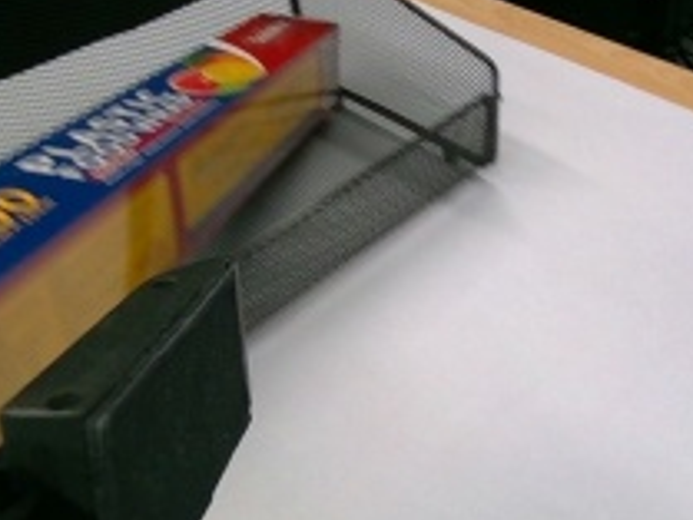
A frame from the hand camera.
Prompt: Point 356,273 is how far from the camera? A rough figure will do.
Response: The depth is 38 centimetres.

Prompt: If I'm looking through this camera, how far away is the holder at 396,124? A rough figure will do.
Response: 46 centimetres from the camera.

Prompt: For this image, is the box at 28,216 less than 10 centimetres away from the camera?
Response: No

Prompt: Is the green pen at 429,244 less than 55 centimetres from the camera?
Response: I can't answer that: there isn't a green pen in the photo.

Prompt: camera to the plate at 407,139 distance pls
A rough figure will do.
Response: I can't spot any plate.

